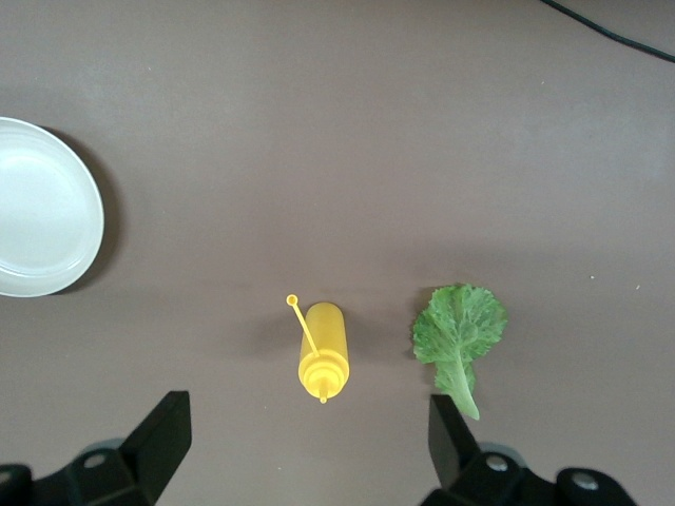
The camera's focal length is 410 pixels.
**Depth to the spot at (486, 488), please. Report lengths in centimeters.**
Somewhere near 9.5 centimetres.

**Let me know the depth of the spot at (383, 475). Report lengths in centimeters.**
That's 57.0 centimetres.

**Less than 20 centimetres between the lens and the lettuce at (459, 332)?**
No.

**How much extra depth does the spot at (403, 163) have over the spot at (39, 482) in centimeters?**
37.0 centimetres.

**Taking depth into account, what's the distance between the spot at (426, 183) and the lettuce at (459, 332) in centimeters?**
My estimate is 18.7 centimetres.

**need distance the spot at (39, 482) to the spot at (166, 20)
Report lengths in centimeters.**
About 46.2 centimetres.

